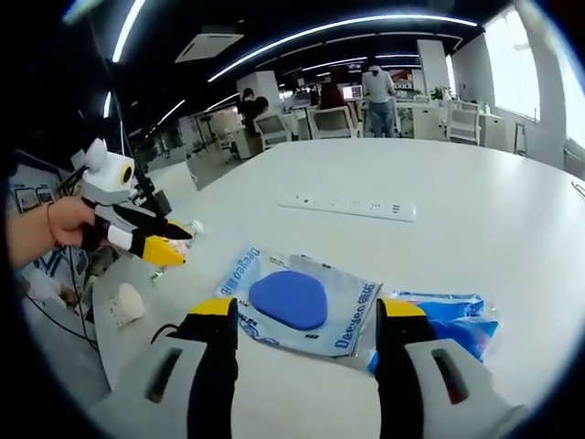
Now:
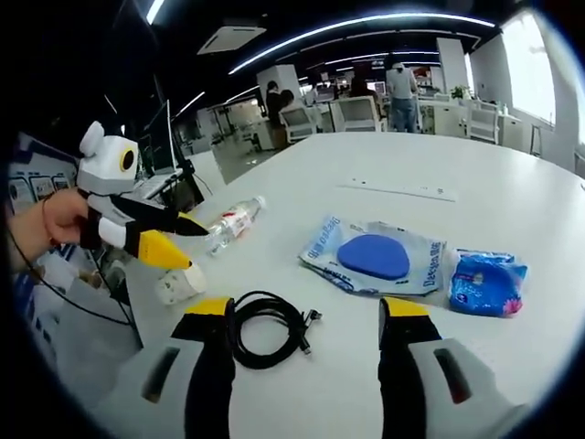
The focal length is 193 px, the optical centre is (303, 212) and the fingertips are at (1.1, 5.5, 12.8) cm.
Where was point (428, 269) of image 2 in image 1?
[348, 323]
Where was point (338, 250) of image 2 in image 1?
[250, 288]
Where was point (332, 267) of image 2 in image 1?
[240, 307]
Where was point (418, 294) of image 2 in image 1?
[327, 356]
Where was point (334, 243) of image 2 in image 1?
[249, 279]
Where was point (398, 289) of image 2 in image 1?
[306, 344]
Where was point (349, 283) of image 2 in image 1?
[255, 327]
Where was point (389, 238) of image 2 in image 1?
[310, 276]
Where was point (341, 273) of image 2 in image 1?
[247, 315]
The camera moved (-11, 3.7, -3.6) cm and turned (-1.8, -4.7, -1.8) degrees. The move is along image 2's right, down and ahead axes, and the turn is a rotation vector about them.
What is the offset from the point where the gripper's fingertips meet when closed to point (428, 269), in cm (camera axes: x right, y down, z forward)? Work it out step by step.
Same point in image 1: (348, 323)
Lens distortion: too large to triangulate
Estimated depth ≈ 21.5 cm
Right of the camera ≈ 17.1 cm
Down from the camera ≈ 7.7 cm
From the fingertips = (right, down, depth) - fingertips = (17.1, 7.7, 21.5) - (1.1, 5.5, 12.8) = (16.0, 2.2, 8.7) cm
Would closing now pinch that exact spot? no
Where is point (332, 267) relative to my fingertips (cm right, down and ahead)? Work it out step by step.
Same point in image 1: (240, 307)
Lens distortion: too large to triangulate
Estimated depth ≈ 26.9 cm
Right of the camera ≈ 4.2 cm
Down from the camera ≈ 7.9 cm
From the fingertips = (right, down, depth) - fingertips = (4.2, 7.9, 26.9) - (1.1, 5.5, 12.8) = (3.1, 2.4, 14.1) cm
Would closing now pinch that exact spot? no
